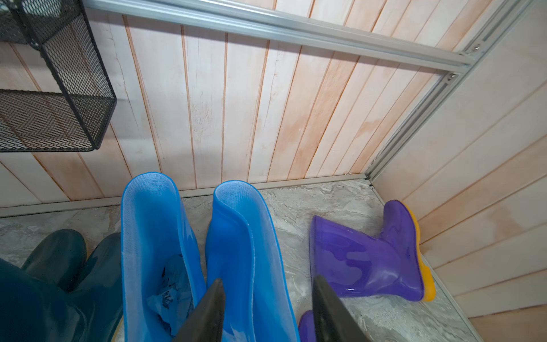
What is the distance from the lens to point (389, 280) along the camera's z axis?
1.377ft

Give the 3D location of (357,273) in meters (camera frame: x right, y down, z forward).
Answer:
(0.196, 0.203, 0.421)

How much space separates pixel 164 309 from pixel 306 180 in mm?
483

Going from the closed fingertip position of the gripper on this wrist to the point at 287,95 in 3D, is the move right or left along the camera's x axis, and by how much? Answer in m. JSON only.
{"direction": "right", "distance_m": 0.040}

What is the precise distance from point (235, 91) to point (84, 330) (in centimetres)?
40.4

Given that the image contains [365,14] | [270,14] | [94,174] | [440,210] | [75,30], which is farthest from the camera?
[440,210]

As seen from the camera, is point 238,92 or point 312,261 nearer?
point 238,92

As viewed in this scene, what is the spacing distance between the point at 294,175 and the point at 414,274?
0.376 meters

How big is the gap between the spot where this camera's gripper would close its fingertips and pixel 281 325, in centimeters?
7.5

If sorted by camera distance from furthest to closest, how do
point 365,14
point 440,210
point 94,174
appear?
point 440,210, point 94,174, point 365,14

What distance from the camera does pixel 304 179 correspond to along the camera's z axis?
2.041ft

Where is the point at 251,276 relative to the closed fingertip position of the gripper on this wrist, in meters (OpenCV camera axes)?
(-0.014, 0.028, 0.065)

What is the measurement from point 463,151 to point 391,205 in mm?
209

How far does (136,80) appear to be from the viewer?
0.320 meters

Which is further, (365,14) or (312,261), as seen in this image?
(312,261)

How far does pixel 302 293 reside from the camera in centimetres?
40.9

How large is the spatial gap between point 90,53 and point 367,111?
0.561m

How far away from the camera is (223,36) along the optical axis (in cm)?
31.3

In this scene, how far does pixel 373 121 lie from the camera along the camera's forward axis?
0.553 meters

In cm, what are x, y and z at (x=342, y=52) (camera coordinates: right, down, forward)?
(14.8, -23.0, 38.3)

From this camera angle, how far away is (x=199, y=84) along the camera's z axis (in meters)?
0.352

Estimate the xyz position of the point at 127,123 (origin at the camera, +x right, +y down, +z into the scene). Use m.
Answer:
(-0.264, -0.091, 0.358)

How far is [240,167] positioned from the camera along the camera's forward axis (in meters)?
0.525

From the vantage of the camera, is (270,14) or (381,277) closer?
(270,14)

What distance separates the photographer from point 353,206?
58.9cm

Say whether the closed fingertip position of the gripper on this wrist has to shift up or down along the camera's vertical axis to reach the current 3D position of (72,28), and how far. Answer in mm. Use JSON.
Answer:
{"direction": "up", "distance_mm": 193}

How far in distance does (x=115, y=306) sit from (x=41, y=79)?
1.124ft
